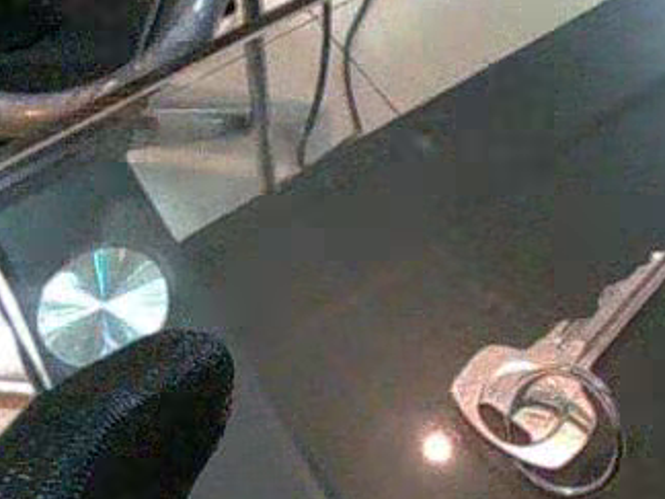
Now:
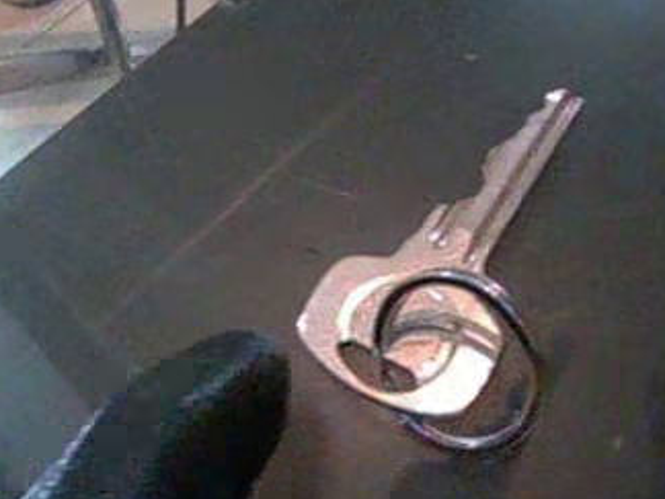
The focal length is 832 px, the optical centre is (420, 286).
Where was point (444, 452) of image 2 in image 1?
[542, 496]
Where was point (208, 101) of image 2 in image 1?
[384, 200]
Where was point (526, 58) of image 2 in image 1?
[638, 207]
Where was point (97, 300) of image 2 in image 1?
[284, 339]
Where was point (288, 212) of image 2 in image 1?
[437, 297]
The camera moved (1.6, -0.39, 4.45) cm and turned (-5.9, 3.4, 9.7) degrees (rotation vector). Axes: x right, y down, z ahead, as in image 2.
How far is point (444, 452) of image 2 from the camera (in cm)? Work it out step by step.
Same point in image 1: (542, 496)
Lens distortion: small
With the camera's turn undone = (542, 496) rotated by (5.9, -3.4, -9.7) degrees = (516, 387)
Shift in x = 516 - 444 = 72 px
Pixels from centre = 516 - 420 = 96 px
Depth = (focal length * move right - pixels from centre * move ahead) / shift = (832 * 1.6 - 96 * 4.45) / 72 = (1331.2 - 427.2) / 72 = 904 / 72 = 12.6 cm
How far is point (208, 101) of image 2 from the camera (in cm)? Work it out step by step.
Same point in image 1: (384, 200)
Lens distortion: small
With the camera's turn undone = (384, 200) rotated by (5.9, -3.4, -9.7) degrees = (312, 124)
Shift in x = 312 - 208 = 104 px
Pixels from centre = 312 - 420 = -108 px
Depth = (focal length * move right - pixels from centre * move ahead) / shift = (832 * 1.6 - (-108) * 4.45) / 104 = (1331.2 - (-480.6)) / 104 = 1811.8 / 104 = 17.4 cm
